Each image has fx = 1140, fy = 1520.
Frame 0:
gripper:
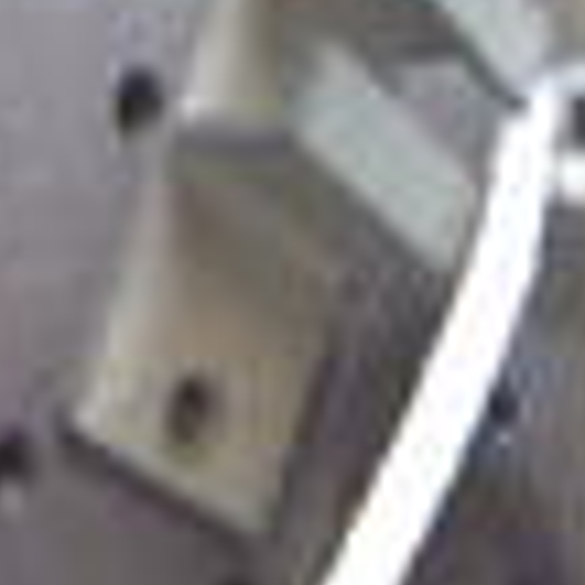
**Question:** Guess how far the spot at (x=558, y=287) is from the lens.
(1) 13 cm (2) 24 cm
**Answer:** (1) 13 cm

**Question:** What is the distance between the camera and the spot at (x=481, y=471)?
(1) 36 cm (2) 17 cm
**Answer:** (2) 17 cm

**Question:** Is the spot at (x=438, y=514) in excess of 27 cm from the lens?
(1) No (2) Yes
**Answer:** (1) No

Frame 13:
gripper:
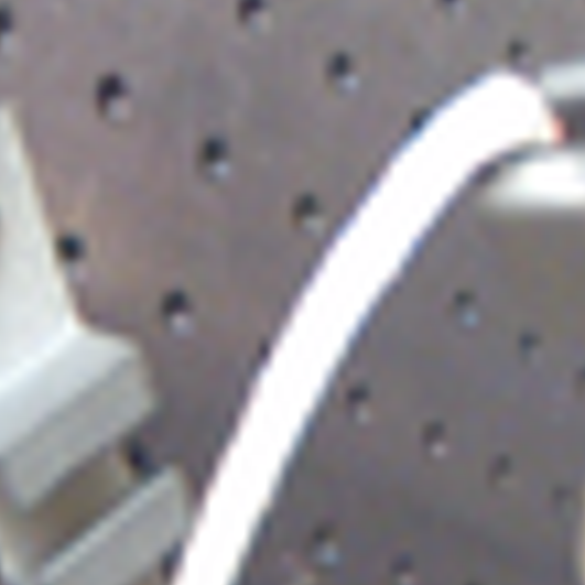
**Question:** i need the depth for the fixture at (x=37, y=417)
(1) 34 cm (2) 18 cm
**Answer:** (2) 18 cm

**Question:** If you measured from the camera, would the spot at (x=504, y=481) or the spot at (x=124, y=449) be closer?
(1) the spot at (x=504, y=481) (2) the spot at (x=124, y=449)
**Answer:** (2) the spot at (x=124, y=449)

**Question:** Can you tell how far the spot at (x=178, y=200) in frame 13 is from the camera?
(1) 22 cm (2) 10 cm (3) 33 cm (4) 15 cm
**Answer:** (1) 22 cm

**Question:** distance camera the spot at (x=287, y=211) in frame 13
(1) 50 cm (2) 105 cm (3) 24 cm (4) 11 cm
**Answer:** (3) 24 cm

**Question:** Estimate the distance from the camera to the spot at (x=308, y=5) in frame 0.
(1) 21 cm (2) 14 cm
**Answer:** (2) 14 cm

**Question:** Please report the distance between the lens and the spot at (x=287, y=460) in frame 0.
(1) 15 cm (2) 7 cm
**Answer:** (1) 15 cm

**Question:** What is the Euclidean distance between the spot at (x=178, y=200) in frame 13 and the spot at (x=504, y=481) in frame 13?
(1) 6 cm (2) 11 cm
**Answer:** (2) 11 cm

